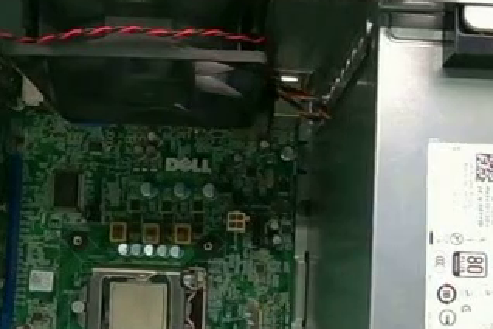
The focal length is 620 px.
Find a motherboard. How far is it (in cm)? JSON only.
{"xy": [81, 312], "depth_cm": 34.7}
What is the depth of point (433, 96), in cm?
21.6
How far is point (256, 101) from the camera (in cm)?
26.9
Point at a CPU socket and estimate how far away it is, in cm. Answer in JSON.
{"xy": [140, 311], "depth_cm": 34.5}
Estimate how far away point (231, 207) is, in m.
0.355
